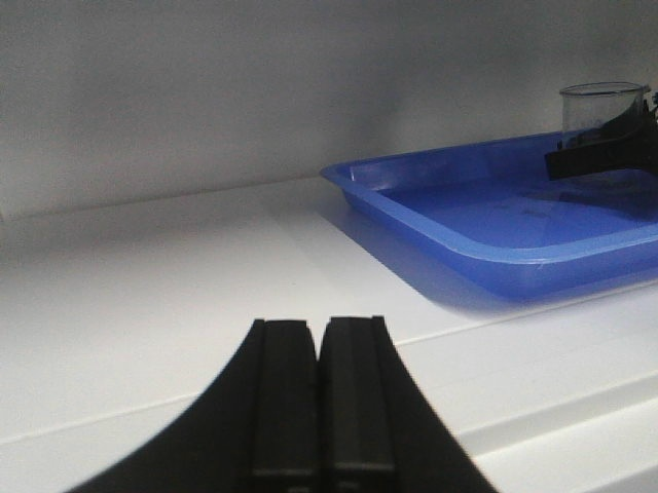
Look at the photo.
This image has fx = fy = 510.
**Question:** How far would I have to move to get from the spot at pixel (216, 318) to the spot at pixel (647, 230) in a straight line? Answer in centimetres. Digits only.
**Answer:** 21.2

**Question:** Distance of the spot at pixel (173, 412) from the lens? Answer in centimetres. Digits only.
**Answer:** 19.4

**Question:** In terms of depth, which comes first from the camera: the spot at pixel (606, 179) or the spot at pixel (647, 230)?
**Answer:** spot at pixel (647, 230)

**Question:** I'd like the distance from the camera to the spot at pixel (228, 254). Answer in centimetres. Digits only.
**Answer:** 34.7

